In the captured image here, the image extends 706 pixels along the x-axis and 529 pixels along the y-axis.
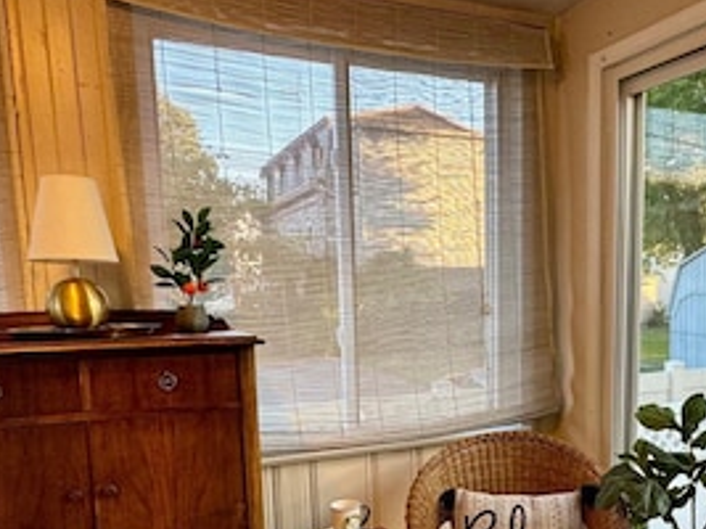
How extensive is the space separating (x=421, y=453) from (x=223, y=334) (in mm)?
1023

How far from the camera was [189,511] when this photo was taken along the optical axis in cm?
170

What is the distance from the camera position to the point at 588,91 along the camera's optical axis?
256 cm

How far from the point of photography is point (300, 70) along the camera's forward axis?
7.78 ft

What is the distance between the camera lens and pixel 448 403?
2440mm

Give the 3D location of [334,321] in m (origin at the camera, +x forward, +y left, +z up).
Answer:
(2.32, 0.04, -0.22)

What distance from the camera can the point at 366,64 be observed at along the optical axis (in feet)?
8.03

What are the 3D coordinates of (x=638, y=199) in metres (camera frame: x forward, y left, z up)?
(2.43, -1.07, 0.22)

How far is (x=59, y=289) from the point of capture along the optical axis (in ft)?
5.93

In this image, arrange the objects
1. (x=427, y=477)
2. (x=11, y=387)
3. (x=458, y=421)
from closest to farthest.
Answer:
(x=11, y=387)
(x=427, y=477)
(x=458, y=421)

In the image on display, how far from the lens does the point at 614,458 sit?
240 cm

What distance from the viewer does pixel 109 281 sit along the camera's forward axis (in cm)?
213

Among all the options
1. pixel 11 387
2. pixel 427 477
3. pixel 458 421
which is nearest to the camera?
pixel 11 387

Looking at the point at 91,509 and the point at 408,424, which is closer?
the point at 91,509

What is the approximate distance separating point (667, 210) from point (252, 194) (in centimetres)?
144

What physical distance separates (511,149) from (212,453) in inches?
62.9

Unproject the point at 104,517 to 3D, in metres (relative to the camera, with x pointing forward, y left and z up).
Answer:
(1.64, 0.59, -0.63)

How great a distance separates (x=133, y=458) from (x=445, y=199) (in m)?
1.39

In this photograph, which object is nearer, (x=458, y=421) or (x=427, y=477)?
(x=427, y=477)

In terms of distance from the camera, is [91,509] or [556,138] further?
[556,138]

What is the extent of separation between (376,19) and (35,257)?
133cm

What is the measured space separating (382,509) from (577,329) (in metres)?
1.05

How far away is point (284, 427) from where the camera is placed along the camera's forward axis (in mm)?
2225
